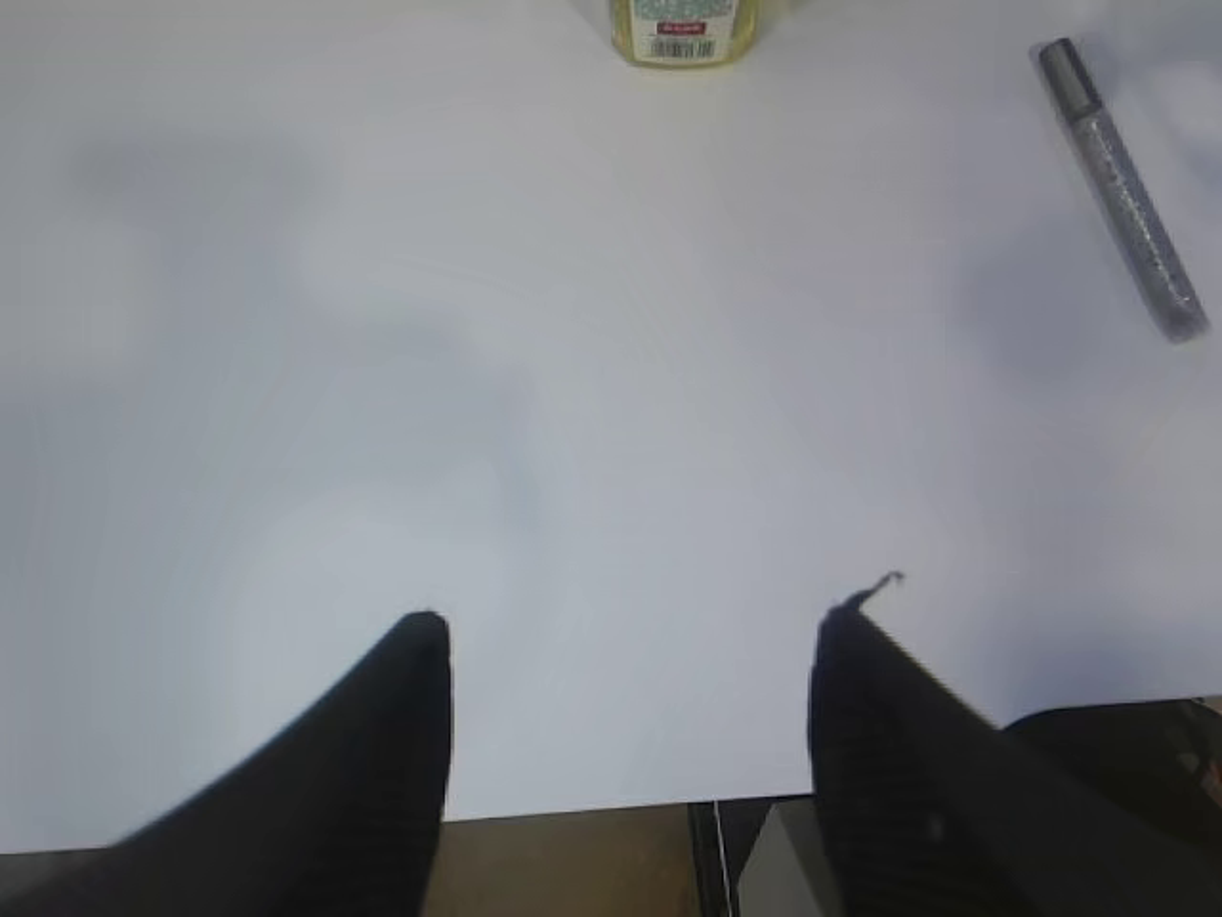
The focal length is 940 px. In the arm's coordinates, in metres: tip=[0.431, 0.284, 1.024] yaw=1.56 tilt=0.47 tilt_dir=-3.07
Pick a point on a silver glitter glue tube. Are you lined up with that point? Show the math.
Silver glitter glue tube: pixel (1121, 188)
Going straight down, the gripper lands at: (645, 570)
Gap right in the image ≈ 0.187 m
Gap up in the image ≈ 0.153 m
Image right, in the arm's axes = (cos(yaw), sin(yaw)) = (cos(1.56), sin(1.56)) = (0.011, 1.000)
Image up, in the arm's axes = (-sin(yaw), cos(yaw)) = (-1.000, 0.011)
Move = gap right · image right + gap up · image up = 0.187 · (0.011, 1.000) + 0.153 · (-1.000, 0.011) = (-0.151, 0.189) m
Goal = tip + move = (0.431, 0.284) + (-0.151, 0.189) = (0.280, 0.473) m
Distance to move = √((-0.151)² + 0.189²) = 0.242 m
Lined up (within 0.02 m)? 0.242 ≥ 0.02, so no
